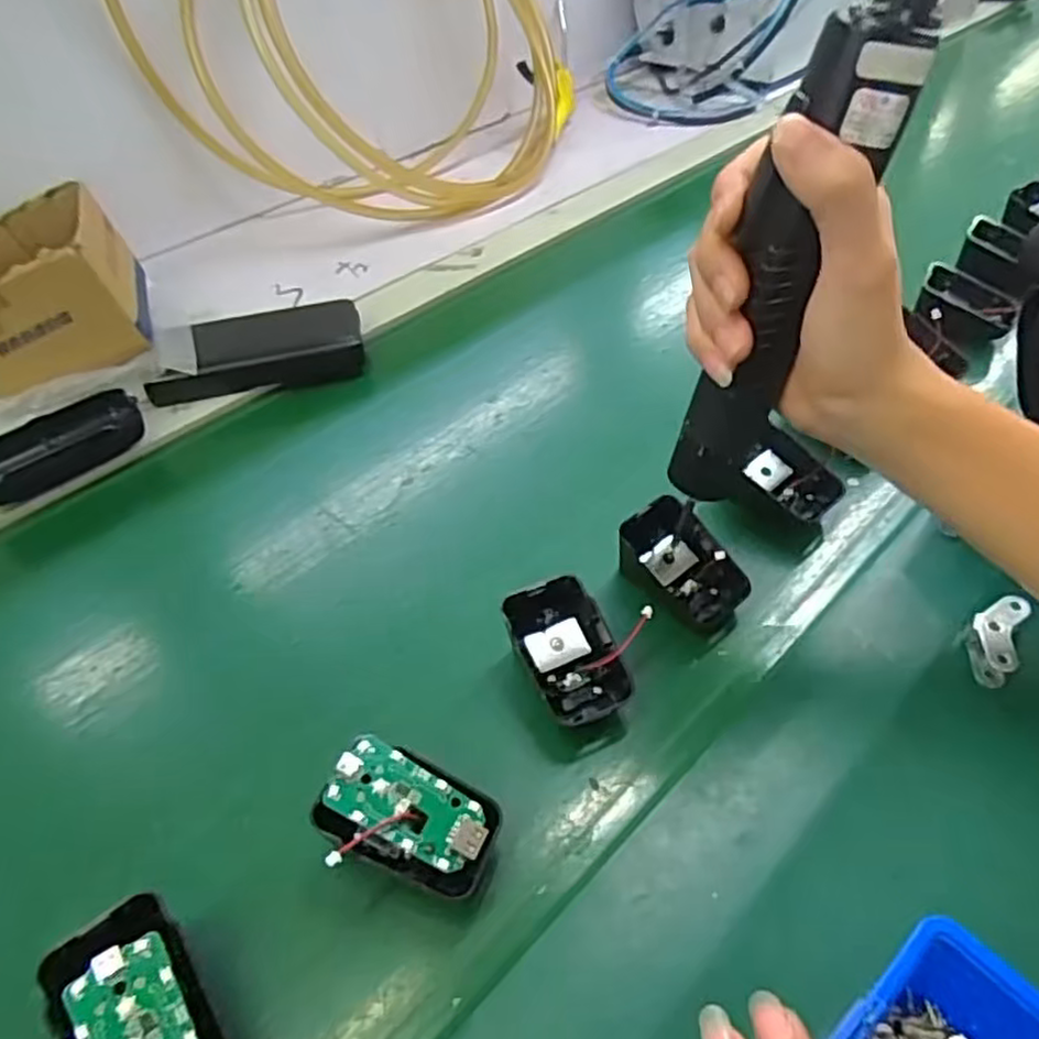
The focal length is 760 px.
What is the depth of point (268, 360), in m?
0.555
